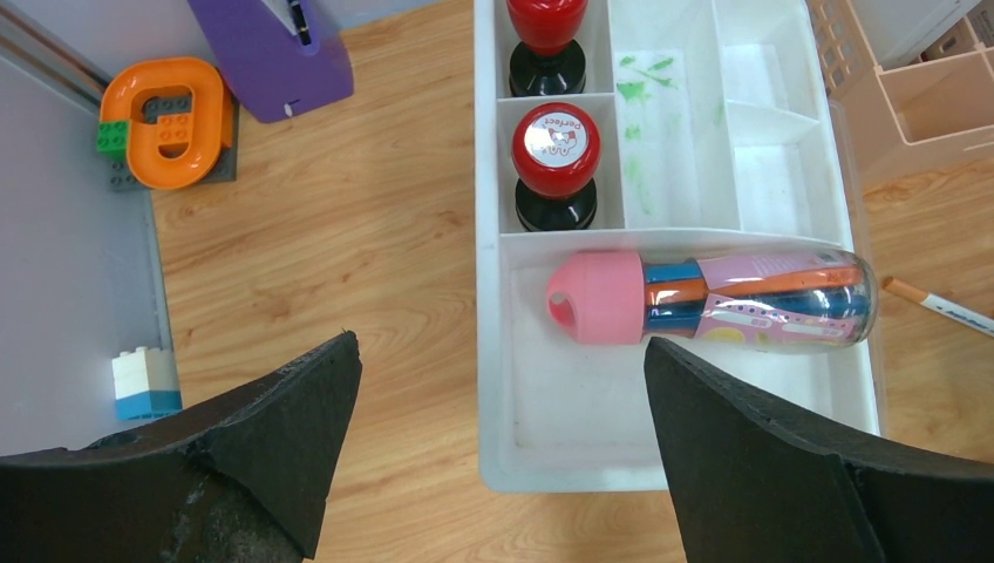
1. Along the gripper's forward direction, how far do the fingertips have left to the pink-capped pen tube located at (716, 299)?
Looking down the gripper's axis, the fingertips are behind the pink-capped pen tube located at (716, 299) by 4.8 cm.
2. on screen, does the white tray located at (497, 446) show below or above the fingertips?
The white tray located at (497, 446) appears below the fingertips in the image.
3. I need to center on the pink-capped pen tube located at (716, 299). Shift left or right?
In this image, the pink-capped pen tube located at (716, 299) sits on the gripper's right.
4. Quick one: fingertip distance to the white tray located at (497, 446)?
Measured at the fingertips, my distance to the white tray located at (497, 446) is 5.9 cm.
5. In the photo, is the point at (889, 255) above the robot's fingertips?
Yes.
